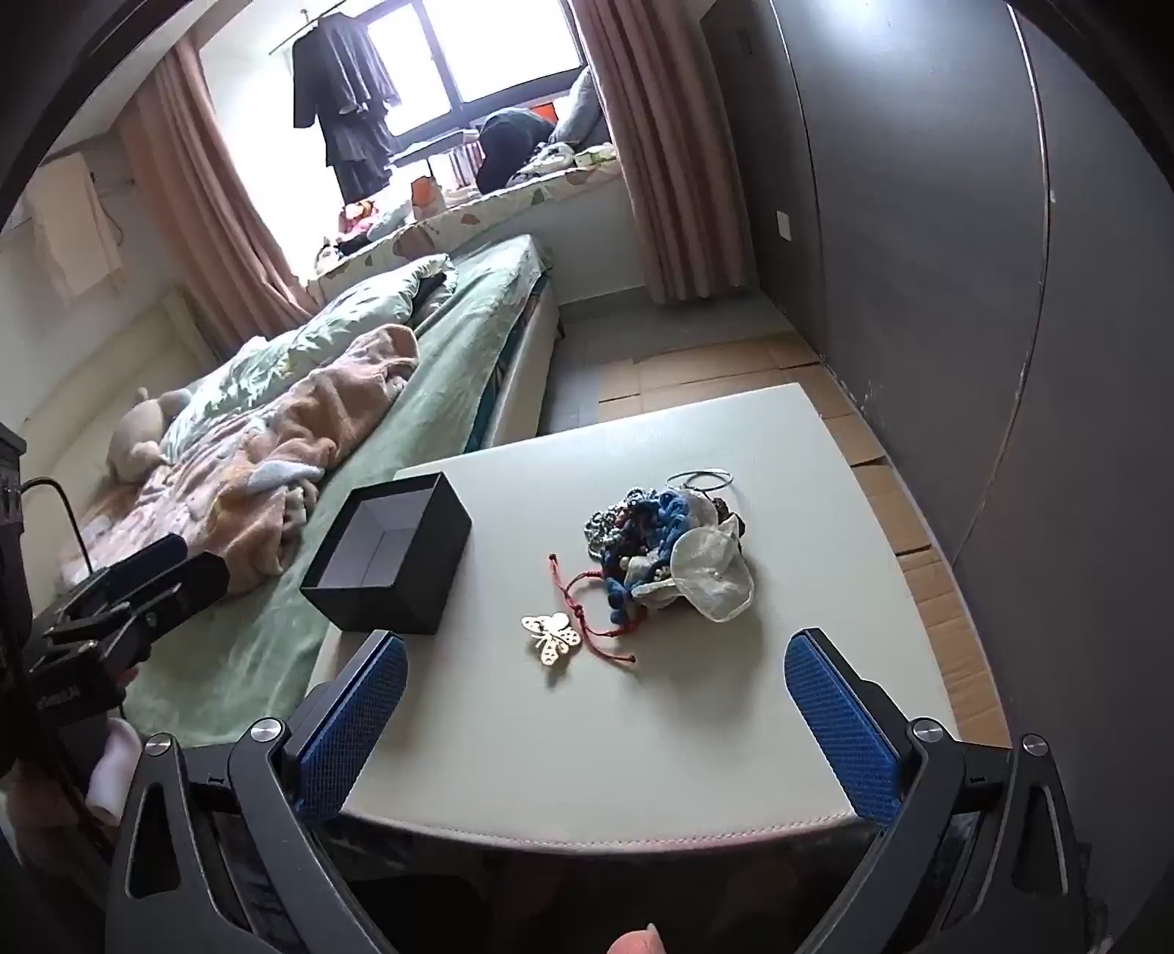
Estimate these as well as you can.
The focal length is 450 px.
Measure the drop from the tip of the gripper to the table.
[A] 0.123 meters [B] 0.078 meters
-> A
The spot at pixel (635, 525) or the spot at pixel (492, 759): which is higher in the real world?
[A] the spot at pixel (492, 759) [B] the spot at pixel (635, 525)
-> B
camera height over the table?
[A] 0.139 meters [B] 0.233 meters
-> B
